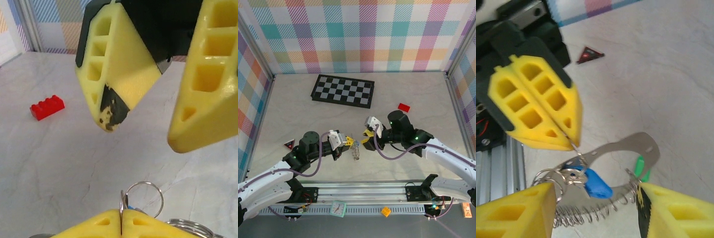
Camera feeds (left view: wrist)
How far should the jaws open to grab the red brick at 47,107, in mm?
My estimate is 34 millimetres.
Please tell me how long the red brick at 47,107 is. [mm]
It's about 68 millimetres long.
